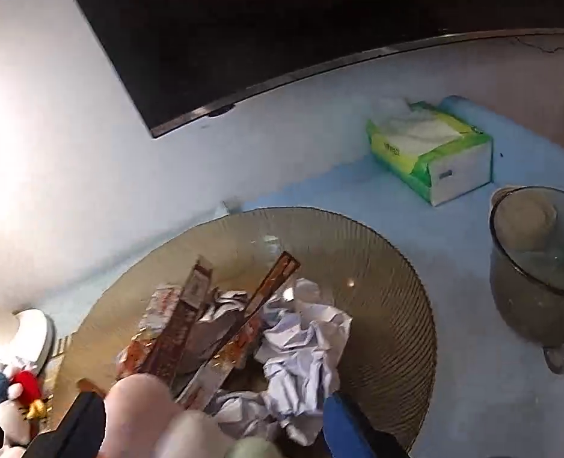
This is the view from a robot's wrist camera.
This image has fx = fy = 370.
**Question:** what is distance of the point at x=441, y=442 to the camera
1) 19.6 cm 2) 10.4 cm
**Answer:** 1

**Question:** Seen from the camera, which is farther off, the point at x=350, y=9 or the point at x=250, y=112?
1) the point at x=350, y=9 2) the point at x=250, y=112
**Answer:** 2

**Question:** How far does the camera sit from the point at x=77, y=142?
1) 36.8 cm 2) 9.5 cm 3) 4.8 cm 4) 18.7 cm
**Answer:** 1

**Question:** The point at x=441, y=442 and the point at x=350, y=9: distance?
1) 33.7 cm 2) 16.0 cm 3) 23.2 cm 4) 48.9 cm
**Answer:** 1

